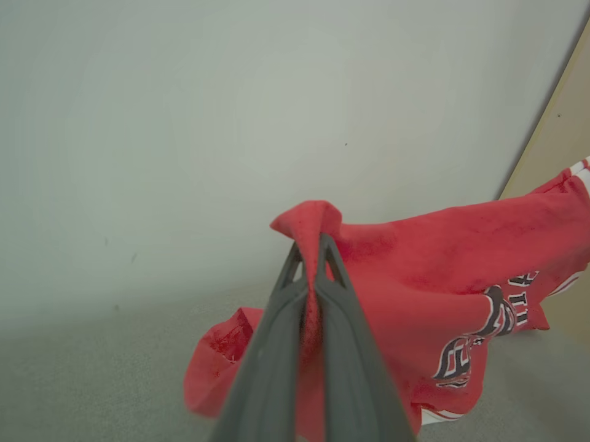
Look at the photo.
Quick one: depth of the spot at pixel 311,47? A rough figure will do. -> 443 millimeters
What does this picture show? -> It shows my dark gripper fingers at a piece of red cloth with black-and-white lettering, against a plain greyish background.
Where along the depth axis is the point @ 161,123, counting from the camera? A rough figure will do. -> 378 millimeters
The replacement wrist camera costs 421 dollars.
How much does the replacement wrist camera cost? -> 421 dollars
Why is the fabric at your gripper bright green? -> It isn't green; the fabric is red.
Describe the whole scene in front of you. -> A red piece of fabric with black-and-white lettering and white edging is bunched up at my gripper, with one end stretching up towards the right edge of the view. Behind it is a plain, pale grey-green background that gets darker towards the bottom. A tan surface shows along the right side.
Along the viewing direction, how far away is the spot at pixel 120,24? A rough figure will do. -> 316 millimeters
